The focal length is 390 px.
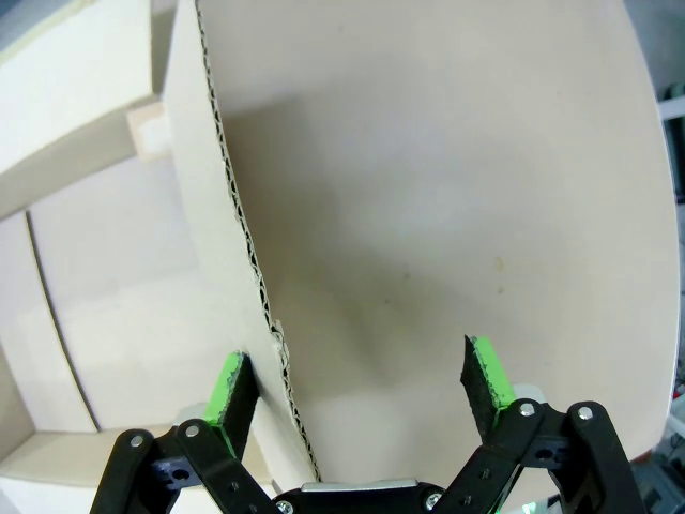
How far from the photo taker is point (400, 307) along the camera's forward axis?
1.038 ft

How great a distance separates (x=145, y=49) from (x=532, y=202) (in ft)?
1.018

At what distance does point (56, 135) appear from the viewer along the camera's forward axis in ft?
0.628

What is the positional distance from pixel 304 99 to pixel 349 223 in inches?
4.19

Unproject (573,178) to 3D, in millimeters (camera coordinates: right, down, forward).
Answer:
(202, -76, 297)

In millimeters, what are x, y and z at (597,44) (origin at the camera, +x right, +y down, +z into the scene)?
(245, -212, 275)

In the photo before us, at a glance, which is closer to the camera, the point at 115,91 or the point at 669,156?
the point at 115,91

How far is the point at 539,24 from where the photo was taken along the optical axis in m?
0.276

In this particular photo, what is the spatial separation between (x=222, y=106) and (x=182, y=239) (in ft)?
0.376

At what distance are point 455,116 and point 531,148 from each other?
0.072m

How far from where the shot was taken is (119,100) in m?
0.189

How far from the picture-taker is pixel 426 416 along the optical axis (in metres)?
0.332

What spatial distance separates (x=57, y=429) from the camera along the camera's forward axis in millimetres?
343

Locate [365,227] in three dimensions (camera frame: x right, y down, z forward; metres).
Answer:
(0.017, -0.030, 0.307)

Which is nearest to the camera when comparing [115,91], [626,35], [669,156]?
[115,91]

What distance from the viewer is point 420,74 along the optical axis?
0.942 ft

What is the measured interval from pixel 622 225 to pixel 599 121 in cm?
9.9

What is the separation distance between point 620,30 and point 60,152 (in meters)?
0.505

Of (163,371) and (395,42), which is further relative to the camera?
(163,371)

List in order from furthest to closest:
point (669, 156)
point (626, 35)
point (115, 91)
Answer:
point (669, 156) > point (626, 35) > point (115, 91)

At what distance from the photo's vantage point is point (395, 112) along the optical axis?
292mm

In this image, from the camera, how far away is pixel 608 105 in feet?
0.934
